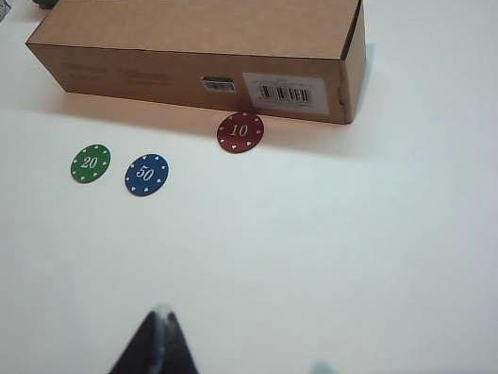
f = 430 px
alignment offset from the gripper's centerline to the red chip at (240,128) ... Right by 3.6 cm, down by 8.8 cm.
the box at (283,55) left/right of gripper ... Right.
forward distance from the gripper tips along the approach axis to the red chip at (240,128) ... 24.2 cm.
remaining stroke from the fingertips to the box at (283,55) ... 21.5 cm.
